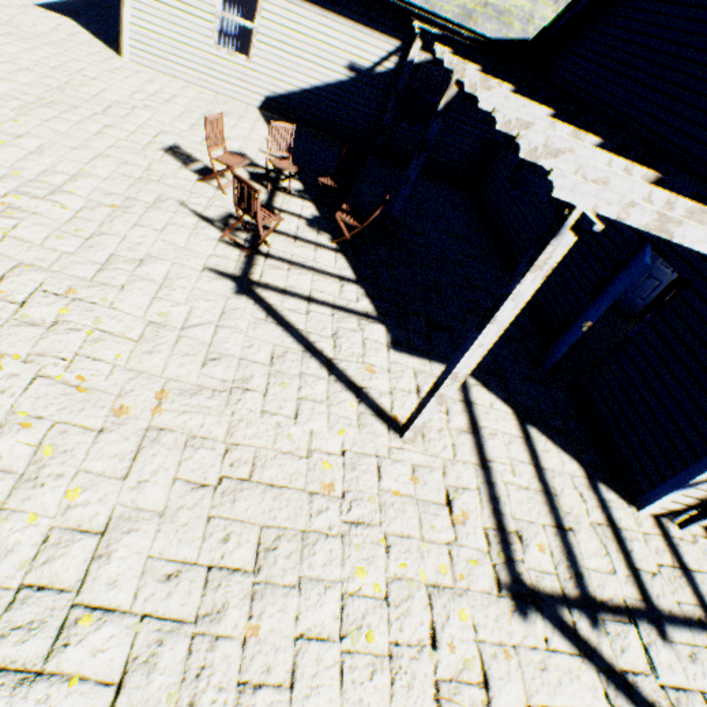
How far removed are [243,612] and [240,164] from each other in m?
6.71

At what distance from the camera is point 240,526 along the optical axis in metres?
3.80

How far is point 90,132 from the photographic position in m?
7.38

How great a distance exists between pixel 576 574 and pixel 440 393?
92.3 inches

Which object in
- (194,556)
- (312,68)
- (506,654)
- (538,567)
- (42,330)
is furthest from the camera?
(312,68)

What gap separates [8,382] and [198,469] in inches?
75.1

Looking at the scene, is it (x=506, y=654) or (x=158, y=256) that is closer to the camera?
(x=506, y=654)

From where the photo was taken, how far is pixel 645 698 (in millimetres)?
4144

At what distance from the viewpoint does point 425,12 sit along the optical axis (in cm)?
977

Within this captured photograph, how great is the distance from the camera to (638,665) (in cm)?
433

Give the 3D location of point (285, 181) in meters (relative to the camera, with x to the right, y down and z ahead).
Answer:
(-1.43, -3.59, 8.77)

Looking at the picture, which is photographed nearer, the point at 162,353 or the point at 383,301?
the point at 162,353

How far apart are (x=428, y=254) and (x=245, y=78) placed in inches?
276

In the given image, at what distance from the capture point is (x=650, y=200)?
4010 millimetres

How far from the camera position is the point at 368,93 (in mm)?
11095

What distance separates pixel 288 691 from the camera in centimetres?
318

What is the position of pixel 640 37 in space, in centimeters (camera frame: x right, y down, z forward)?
(506, -561, 759)

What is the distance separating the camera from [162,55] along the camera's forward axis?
1037 cm

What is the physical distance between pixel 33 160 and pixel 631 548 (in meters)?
9.61

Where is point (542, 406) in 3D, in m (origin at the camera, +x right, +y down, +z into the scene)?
(2.75, 0.74, 6.58)

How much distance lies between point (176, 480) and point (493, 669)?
10.1 ft

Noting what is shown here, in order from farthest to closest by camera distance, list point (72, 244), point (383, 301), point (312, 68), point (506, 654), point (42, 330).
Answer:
point (312, 68)
point (383, 301)
point (72, 244)
point (42, 330)
point (506, 654)

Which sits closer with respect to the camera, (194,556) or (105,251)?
(194,556)
